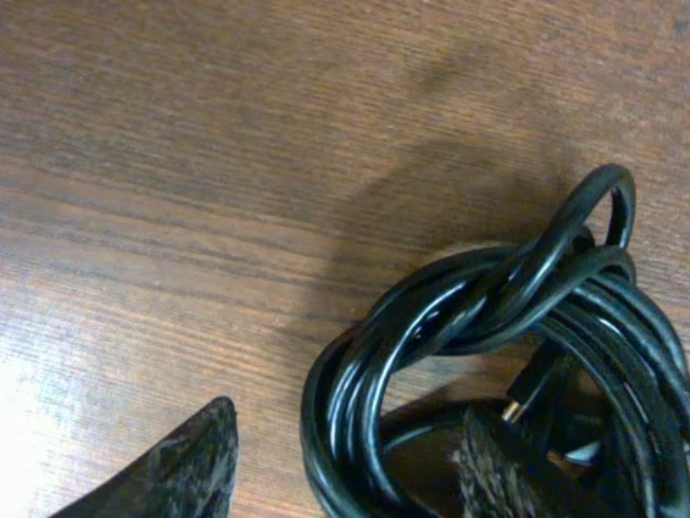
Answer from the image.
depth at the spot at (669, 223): 5.6 inches
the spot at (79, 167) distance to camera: 5.8 inches
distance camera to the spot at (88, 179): 5.8 inches
